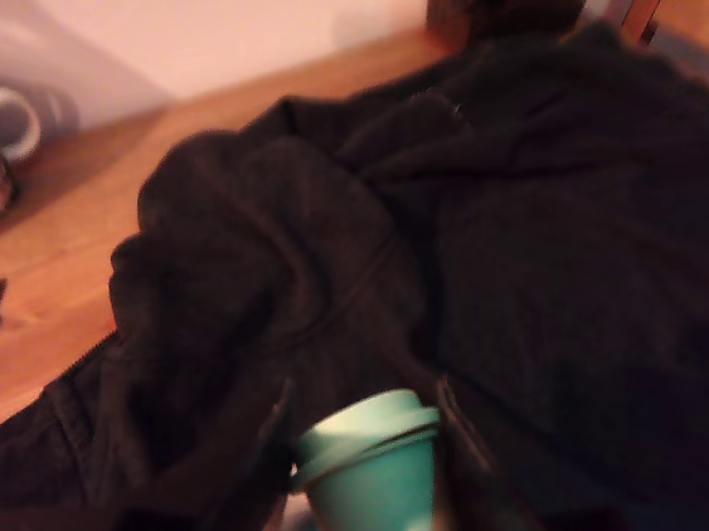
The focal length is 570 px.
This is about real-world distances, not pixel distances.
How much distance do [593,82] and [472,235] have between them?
16.6cm

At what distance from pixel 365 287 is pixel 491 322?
0.07m

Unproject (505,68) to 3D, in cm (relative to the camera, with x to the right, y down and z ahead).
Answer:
(11.0, -14.4, 42.2)

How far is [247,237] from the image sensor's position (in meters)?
0.34

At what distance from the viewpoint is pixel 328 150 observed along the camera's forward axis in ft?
1.26

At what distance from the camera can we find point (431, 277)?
338mm

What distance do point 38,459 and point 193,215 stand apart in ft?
0.51

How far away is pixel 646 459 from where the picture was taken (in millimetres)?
285

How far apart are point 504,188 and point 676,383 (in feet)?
0.50

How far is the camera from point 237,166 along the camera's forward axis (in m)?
0.37

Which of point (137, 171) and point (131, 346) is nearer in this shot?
point (131, 346)

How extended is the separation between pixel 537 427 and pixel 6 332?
0.30 m

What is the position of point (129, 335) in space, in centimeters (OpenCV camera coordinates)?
(-11.9, 3.7, 29.9)

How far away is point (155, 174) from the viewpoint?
0.38 m

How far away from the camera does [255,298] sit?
1.047 ft

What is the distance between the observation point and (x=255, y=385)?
299 millimetres

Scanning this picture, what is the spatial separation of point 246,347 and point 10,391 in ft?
0.42

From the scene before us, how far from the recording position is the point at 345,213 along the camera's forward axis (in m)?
0.34

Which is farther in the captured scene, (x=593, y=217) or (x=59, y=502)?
(x=593, y=217)

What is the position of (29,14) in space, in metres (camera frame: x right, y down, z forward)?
(-0.217, -0.168, 0.377)
